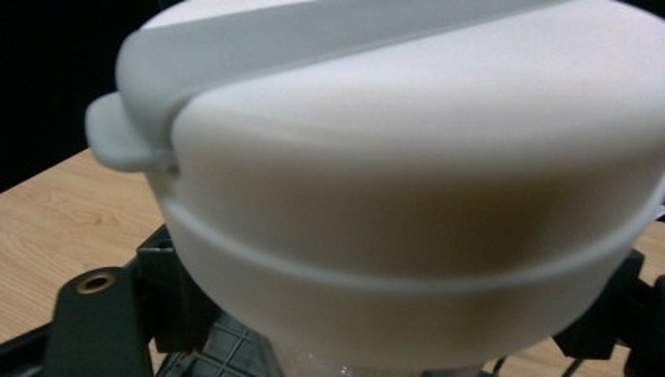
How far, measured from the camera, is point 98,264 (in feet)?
0.97

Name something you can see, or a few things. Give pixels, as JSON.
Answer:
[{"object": "white round lidded container", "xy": [408, 195]}]

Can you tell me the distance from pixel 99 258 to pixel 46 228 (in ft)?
0.27

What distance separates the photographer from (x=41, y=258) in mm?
301

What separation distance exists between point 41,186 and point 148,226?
0.17m

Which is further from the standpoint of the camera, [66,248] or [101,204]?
[101,204]

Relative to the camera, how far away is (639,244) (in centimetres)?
31.5

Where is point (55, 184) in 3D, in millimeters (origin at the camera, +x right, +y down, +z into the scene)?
(-319, -4, 391)

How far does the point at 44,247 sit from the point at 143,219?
0.275ft

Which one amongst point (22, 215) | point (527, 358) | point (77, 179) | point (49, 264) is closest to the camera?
point (527, 358)

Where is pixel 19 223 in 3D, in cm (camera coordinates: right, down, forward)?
(-31.1, 3.6, 33.7)

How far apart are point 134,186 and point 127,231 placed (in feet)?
0.26

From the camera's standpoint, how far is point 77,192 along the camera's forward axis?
0.38 m

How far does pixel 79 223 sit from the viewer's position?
0.34 meters

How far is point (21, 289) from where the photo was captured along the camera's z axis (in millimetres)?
275

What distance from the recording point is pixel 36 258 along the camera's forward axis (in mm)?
301

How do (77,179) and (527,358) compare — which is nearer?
(527,358)

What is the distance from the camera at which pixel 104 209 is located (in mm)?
356
